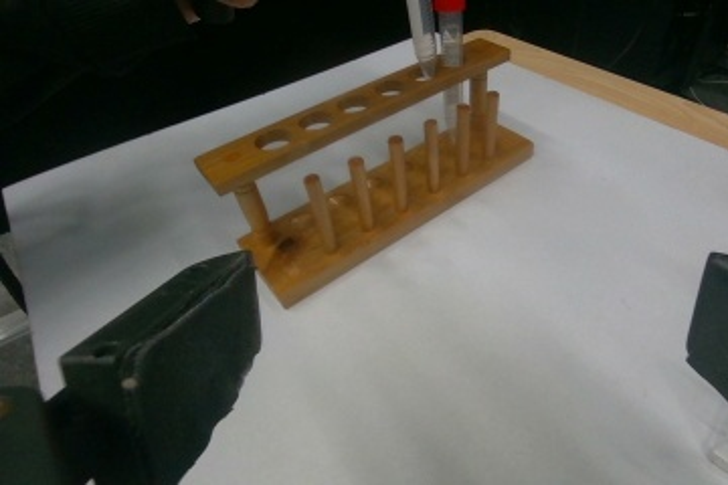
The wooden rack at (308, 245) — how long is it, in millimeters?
Looks like 195 mm.
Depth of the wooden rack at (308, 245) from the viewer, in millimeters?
That's 301 mm.
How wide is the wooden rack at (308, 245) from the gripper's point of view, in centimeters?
roughly 10.3 cm
